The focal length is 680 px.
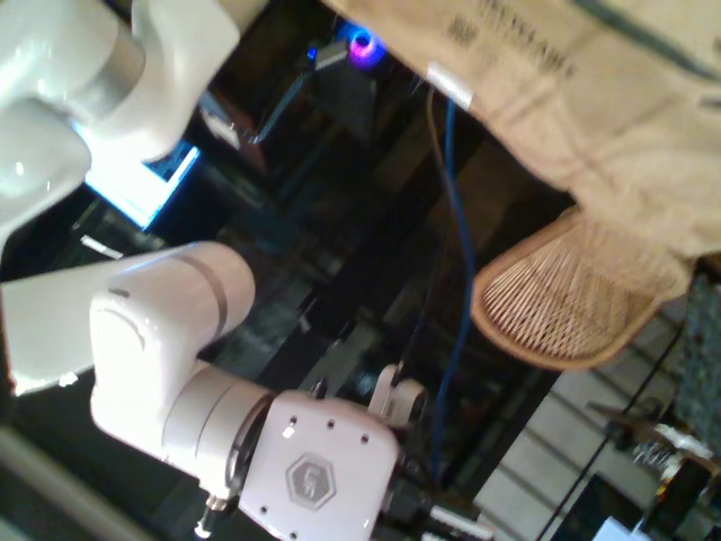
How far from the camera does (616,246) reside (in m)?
2.093

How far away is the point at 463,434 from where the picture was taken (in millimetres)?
2699

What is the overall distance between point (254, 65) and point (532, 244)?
947mm

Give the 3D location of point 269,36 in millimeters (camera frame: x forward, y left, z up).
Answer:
(1907, 243, 658)

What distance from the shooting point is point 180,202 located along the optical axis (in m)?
2.358

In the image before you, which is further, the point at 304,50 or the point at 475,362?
the point at 475,362

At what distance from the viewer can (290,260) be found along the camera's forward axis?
2614 mm

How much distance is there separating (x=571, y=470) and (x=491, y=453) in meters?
0.293

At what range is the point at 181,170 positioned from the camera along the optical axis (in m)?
2.166

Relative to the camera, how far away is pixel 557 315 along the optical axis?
90.49 inches

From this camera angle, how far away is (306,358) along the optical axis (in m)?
2.631

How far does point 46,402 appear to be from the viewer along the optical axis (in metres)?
2.526

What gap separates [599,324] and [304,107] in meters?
1.202

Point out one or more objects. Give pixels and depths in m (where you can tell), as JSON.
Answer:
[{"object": "cable", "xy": [461, 225]}, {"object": "wicker basket", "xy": [563, 304], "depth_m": 2.290}, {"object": "brown paper sheet", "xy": [587, 100]}]

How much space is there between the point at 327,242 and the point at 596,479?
4.167 feet

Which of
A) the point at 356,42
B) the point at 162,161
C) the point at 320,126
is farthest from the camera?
the point at 320,126

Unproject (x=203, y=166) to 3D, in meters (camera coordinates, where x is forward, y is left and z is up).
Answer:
(2.303, 0.517, 0.363)

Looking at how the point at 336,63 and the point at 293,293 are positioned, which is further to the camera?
the point at 293,293
